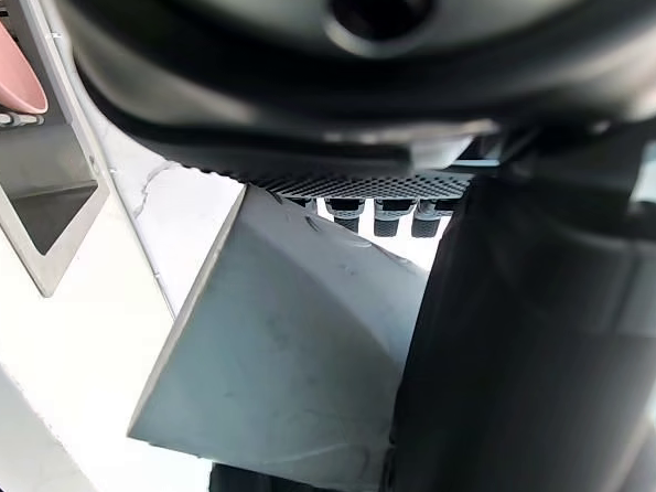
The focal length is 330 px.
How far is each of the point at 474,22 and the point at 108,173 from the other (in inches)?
27.36

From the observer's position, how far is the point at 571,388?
0.142 feet

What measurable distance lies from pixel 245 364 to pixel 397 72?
2.62 inches

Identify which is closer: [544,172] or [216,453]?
[544,172]

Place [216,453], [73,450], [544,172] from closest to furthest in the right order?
1. [544,172]
2. [216,453]
3. [73,450]

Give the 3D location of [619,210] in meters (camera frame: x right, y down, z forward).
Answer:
(0.038, -0.005, 0.042)

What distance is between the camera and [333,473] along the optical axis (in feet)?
0.24

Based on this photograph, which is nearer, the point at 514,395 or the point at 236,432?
the point at 514,395

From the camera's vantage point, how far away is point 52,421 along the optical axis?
0.23 meters

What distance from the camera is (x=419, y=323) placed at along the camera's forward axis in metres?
0.07

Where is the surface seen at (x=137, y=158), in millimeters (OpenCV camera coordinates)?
(-332, -152, 617)

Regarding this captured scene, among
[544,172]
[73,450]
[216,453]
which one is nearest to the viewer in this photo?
[544,172]

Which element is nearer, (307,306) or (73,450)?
(307,306)

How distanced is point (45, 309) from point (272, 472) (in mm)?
302

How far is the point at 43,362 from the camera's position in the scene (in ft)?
0.82

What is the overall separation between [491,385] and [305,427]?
1.75 inches

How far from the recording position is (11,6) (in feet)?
1.37

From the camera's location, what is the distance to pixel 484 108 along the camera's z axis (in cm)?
4.5

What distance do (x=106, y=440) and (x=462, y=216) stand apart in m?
0.37

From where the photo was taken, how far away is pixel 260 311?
0.08 metres

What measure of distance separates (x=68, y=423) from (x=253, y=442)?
26.1 cm

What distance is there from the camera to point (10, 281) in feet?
0.81

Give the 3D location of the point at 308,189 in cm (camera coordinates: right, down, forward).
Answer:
(-0.4, -1.3, 7.8)
